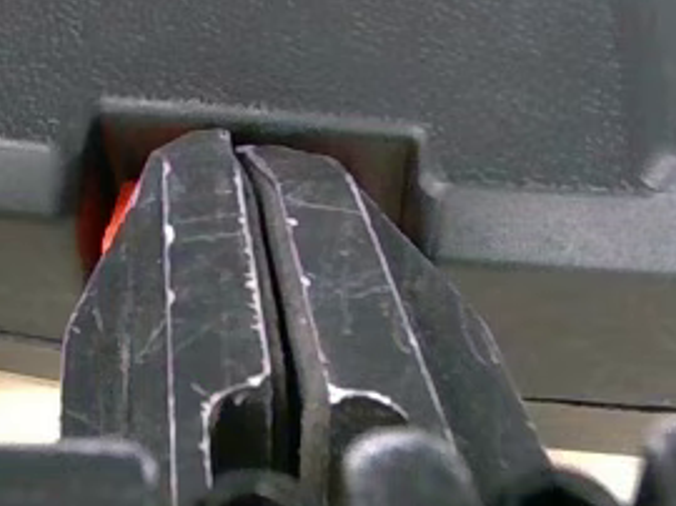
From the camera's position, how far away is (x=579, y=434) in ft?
0.45

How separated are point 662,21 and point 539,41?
0.045ft

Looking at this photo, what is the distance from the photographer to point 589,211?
4.18 inches

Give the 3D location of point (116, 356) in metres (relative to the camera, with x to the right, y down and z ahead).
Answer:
(-0.015, 0.007, 0.068)

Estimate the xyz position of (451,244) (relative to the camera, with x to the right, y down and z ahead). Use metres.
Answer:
(0.011, -0.001, 0.106)

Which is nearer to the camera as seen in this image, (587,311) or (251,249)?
(251,249)

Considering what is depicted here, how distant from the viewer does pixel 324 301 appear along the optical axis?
0.07 m

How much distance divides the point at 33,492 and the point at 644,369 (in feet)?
0.28

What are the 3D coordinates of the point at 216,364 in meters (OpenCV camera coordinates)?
(-0.008, 0.007, 0.064)

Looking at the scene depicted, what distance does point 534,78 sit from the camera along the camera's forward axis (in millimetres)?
112

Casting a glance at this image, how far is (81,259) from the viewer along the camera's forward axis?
0.12 m

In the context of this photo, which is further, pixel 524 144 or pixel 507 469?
pixel 524 144

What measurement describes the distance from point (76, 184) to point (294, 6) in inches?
1.32

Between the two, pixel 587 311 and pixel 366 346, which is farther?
pixel 587 311

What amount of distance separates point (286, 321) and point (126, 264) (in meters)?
0.02

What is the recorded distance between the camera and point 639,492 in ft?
0.19

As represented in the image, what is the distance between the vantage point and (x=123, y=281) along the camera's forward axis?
0.08m

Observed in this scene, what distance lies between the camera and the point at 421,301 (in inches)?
3.13

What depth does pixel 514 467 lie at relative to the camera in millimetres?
66

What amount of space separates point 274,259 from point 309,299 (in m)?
0.01
